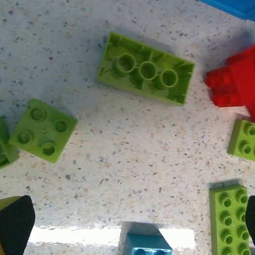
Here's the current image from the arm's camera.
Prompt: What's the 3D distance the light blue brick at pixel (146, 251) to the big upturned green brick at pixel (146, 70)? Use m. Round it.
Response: 0.13

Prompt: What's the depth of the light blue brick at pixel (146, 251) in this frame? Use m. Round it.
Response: 0.16

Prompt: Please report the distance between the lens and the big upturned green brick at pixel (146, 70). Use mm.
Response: 159

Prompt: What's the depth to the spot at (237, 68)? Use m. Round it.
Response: 0.16

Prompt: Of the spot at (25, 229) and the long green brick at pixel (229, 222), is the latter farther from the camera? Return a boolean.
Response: True

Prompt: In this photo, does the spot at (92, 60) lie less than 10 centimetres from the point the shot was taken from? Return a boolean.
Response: False

